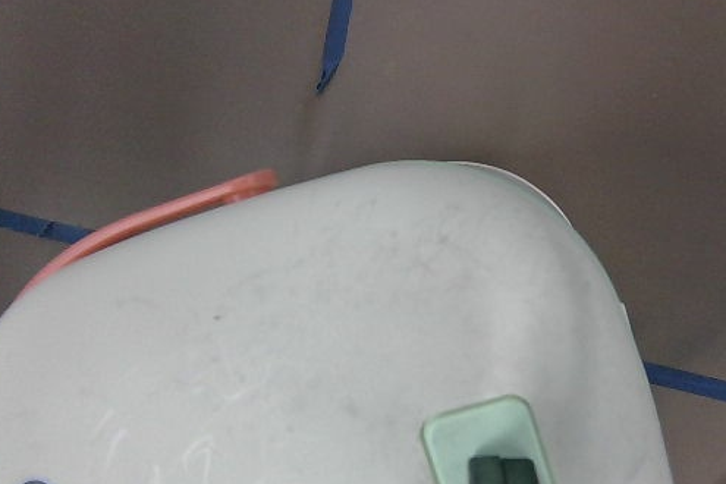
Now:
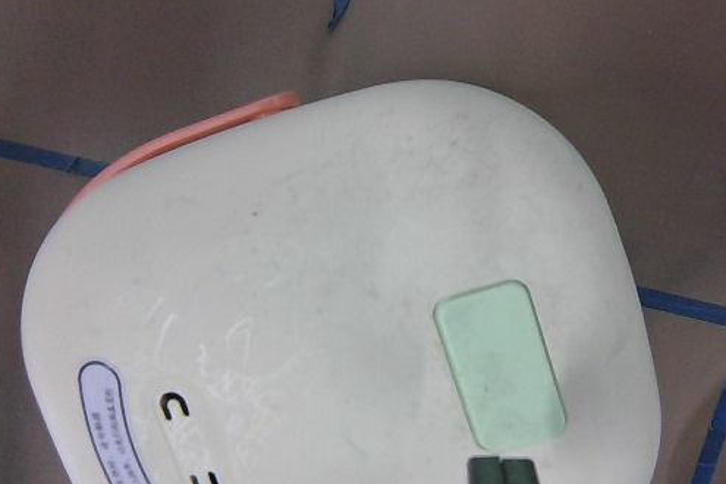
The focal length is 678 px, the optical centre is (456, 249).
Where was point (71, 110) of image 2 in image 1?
[45, 173]
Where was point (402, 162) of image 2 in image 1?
[385, 260]
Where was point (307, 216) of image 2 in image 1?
[277, 320]
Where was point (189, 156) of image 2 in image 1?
[148, 247]
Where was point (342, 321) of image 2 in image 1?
[316, 441]
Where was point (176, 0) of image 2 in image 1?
[158, 60]
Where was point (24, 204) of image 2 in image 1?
out of view
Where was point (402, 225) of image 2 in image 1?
[385, 332]
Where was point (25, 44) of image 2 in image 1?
[0, 105]
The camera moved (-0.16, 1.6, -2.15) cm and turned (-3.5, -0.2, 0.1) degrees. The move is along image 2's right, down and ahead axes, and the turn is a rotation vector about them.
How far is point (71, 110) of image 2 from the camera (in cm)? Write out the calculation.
Same point in image 1: (45, 173)
Lens distortion: small
Corrected for the turn = (45, 173) rotated by (3.5, 0.2, -0.1) degrees = (44, 132)
Shift in x = 44 − 71 = -27 px
Pixels from centre = 44 − 456 = -412 px
Depth = (focal length × move right − pixels from centre × move ahead) ÷ shift = (678 × (-0.16) − (-412) × (-2.15)) ÷ (-27) = (-108.48 − 885.8) ÷ (-27) = -994.28 ÷ (-27) = 36.8 cm
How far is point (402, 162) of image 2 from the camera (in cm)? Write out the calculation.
Same point in image 1: (385, 260)
Lens distortion: small
Corrected for the turn = (385, 260) rotated by (3.5, 0.2, -0.1) degrees = (387, 219)
Shift in y = 219 − 162 = 57 px
Pixels from centre = 219 − 249 = -30 px
Depth = (focal length × move down − pixels from centre × move ahead) ÷ shift = (678 × 1.6 − (-30) × (-2.15)) ÷ 57 = (1084.8 − 64.5) ÷ 57 = 1020.3 ÷ 57 = 17.9 cm
